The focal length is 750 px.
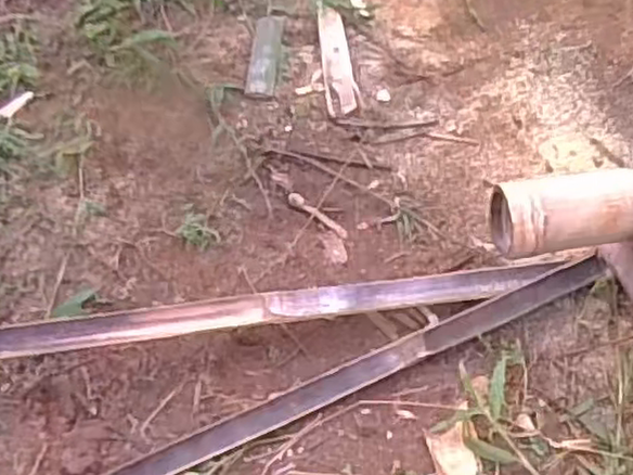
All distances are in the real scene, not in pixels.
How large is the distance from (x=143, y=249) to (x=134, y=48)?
1.056 feet

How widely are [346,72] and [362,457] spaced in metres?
0.522

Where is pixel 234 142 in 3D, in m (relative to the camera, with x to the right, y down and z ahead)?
(-0.094, -0.113, 0.961)

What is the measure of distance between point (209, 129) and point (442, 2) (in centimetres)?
37.0

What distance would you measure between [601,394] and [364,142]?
0.424 meters

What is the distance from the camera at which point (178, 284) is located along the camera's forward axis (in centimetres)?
87.9

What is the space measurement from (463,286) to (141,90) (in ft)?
1.739

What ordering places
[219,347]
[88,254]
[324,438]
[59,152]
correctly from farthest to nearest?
[59,152]
[88,254]
[219,347]
[324,438]

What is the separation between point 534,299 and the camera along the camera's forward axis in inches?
29.57

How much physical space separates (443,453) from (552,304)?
0.644 feet

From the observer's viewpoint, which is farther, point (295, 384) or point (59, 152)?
point (59, 152)

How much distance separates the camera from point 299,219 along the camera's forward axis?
2.888ft

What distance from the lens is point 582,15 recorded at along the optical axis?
3.285ft

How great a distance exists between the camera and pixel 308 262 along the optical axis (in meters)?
0.852

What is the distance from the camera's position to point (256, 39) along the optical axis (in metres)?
1.072

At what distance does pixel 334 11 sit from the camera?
42.54 inches

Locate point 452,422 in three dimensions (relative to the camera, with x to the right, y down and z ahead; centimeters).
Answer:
(13.2, 17.9, 70.0)

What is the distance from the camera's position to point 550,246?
665 mm

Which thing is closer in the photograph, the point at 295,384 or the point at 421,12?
the point at 295,384

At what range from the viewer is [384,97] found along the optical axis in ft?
3.189

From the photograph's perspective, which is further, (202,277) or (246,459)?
(202,277)

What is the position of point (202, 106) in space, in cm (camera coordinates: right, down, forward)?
(-13.8, -16.3, 101.4)

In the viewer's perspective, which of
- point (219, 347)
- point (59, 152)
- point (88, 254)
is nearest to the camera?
point (219, 347)
